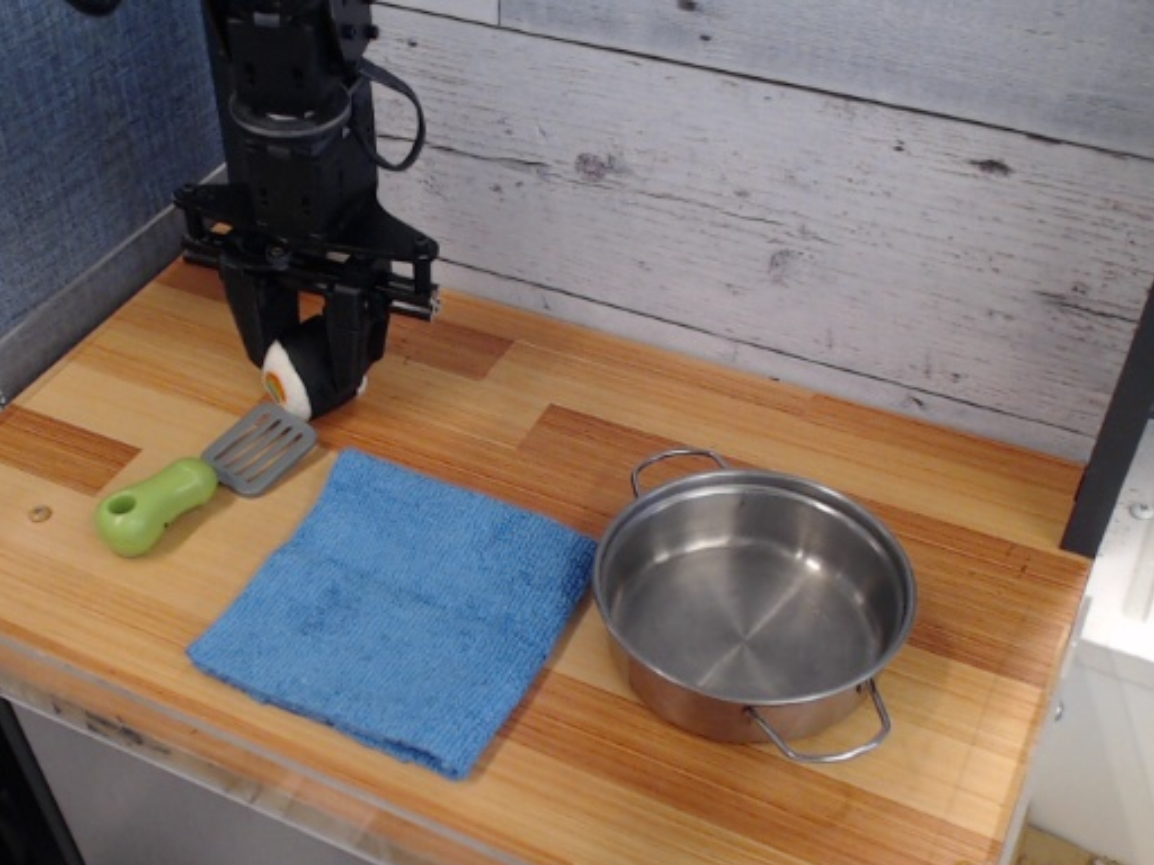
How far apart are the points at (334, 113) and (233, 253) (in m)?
0.074
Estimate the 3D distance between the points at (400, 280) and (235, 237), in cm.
6.3
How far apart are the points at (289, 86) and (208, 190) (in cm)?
7.5
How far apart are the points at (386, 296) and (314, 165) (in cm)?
5.4
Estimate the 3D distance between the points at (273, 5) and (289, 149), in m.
0.045
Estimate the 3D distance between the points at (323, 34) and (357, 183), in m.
0.062
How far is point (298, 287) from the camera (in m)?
0.503
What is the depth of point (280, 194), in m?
0.468
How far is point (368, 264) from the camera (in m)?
0.487
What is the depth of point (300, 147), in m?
0.452
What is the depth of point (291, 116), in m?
0.446
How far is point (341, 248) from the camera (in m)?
0.476
